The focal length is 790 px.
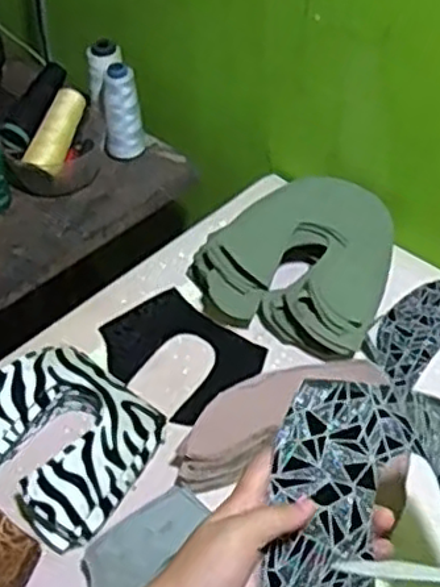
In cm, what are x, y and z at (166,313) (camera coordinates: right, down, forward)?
(-5.2, 2.0, 77.6)

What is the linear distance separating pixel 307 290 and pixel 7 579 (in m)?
0.353

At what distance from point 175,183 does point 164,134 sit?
93 mm

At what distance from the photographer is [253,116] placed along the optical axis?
89.4 centimetres

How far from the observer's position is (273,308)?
0.752 meters

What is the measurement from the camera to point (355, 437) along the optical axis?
44.6cm

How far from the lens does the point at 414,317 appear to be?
2.466ft

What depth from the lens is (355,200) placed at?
807 mm

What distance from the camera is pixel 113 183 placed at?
0.922 m

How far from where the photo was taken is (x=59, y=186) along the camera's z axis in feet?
2.935

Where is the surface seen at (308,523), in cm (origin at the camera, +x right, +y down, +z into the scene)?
(4.9, 12.6, 43.4)

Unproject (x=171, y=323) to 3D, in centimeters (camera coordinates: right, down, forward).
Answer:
(-4.7, 2.9, 77.1)

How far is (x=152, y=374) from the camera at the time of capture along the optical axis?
2.398 feet

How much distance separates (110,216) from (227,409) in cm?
30.8

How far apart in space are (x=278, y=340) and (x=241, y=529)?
37.1 centimetres

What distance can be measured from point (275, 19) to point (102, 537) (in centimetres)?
52.0

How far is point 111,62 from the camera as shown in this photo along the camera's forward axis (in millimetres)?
899
